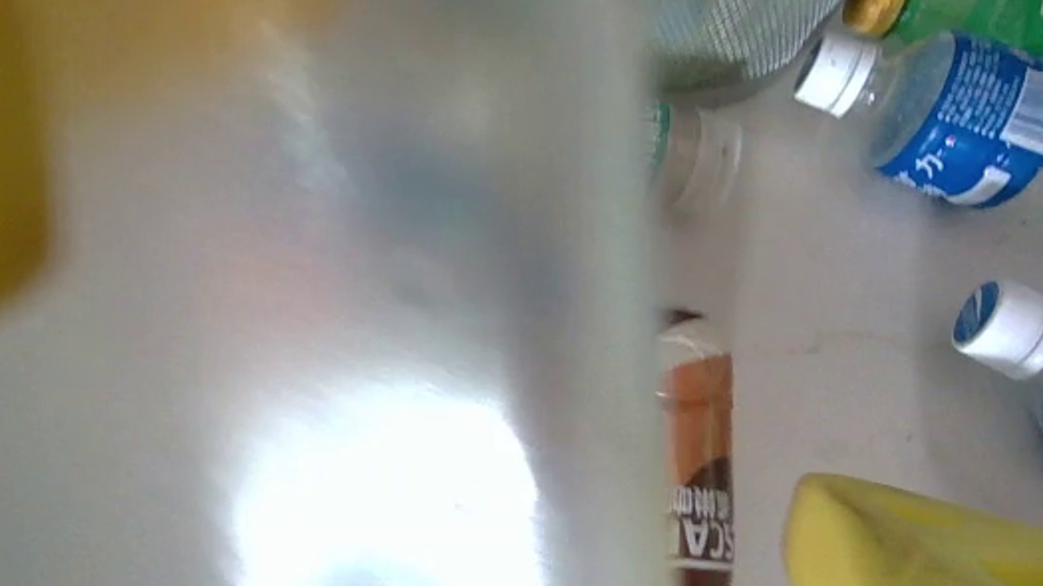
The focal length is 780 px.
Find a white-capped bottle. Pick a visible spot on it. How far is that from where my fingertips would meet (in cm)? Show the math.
Where the fingertips would meet: at (430, 509), depth ~ 9.4 cm
White-capped bottle: at (954, 116), depth ~ 29.4 cm
Ahead = object depth - fingertip depth = 29.4 - 9.4 = 20.0 cm
Right of the fingertips ~ 20.2 cm
Down from the fingertips ~ -7.7 cm
Straight-line distance = sqrt(ahead**2 + right**2 + down**2) = sqrt(20.0**2 + 20.2**2 + (-7.7)**2) = 29.5 cm
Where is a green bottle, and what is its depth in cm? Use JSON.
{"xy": [994, 0], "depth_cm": 33.2}
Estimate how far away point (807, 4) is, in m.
0.313
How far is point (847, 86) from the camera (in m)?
0.318
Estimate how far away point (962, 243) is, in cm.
32.6
